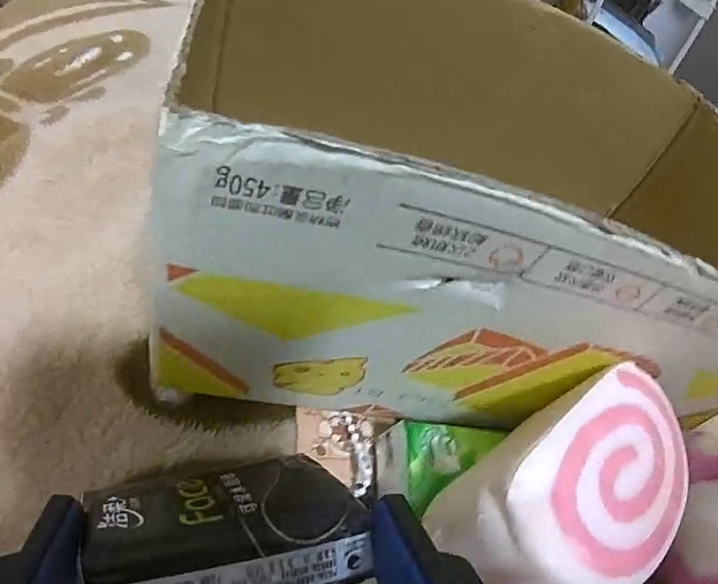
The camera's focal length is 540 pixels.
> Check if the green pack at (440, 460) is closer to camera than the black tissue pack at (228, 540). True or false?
False
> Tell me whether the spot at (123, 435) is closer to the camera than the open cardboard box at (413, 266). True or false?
False
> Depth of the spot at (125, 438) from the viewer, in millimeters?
162 millimeters
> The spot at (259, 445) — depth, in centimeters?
17.6 centimeters
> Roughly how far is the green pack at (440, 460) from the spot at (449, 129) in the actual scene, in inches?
6.3 inches
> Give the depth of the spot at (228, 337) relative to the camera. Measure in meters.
0.141 meters
